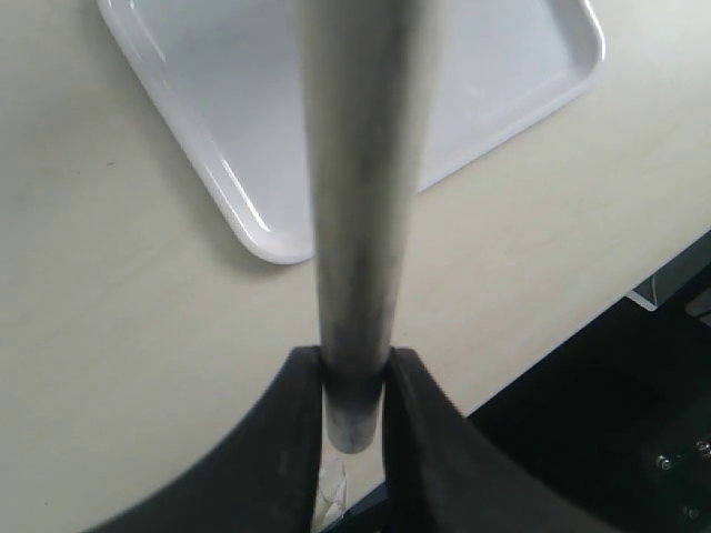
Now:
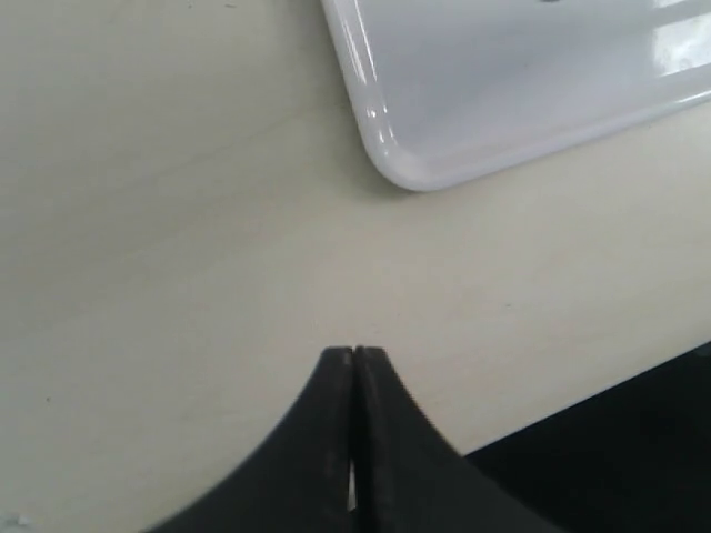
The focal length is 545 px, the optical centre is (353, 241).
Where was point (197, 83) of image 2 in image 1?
[98, 230]
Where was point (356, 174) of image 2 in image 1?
[246, 264]
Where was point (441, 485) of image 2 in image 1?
on the gripper
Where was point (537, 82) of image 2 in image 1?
hidden
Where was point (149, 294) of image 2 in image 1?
[102, 403]
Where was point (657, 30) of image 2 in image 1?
[468, 80]
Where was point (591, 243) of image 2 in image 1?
[461, 265]
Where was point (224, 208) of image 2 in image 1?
[145, 319]
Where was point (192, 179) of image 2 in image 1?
[113, 304]
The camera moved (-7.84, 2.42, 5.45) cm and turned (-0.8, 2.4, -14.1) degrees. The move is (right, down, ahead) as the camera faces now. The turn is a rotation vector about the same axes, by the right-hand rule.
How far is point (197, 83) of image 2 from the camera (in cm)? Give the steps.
Same point in image 1: (98, 230)
Lens distortion: small
Corrected for the turn = (98, 230) rotated by (0.8, -2.4, 14.1) degrees = (81, 156)
Parallax in x = 81 − 197 = -116 px
Pixels from centre = 81 − 353 = -272 px
Depth = (focal length × move right − pixels from centre × move ahead) / parallax = (545 × (-7.84) − (-272) × 5.45) / (-116) = (-4272.8 − (-1482.4)) / (-116) = -2790.4 / (-116) = 24.1 cm
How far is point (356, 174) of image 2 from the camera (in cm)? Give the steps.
Same point in image 1: (246, 264)
Lens distortion: small
Corrected for the turn = (246, 264) rotated by (0.8, -2.4, 14.1) degrees = (221, 227)
Parallax in x = 221 − 356 = -135 px
Pixels from centre = 221 − 353 = -132 px
Depth = (focal length × move right − pixels from centre × move ahead) / parallax = (545 × (-7.84) − (-132) × 5.45) / (-135) = (-4272.8 − (-719.4)) / (-135) = -3553.4 / (-135) = 26.3 cm
